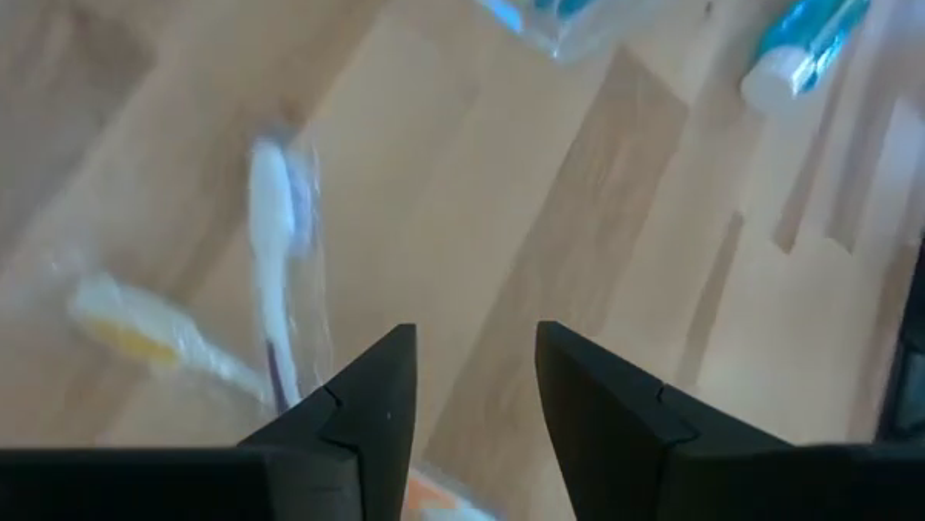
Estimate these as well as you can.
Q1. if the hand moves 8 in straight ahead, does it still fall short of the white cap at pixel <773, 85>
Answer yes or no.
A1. no

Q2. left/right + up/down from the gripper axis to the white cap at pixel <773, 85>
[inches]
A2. right by 5.7, then up by 1.9

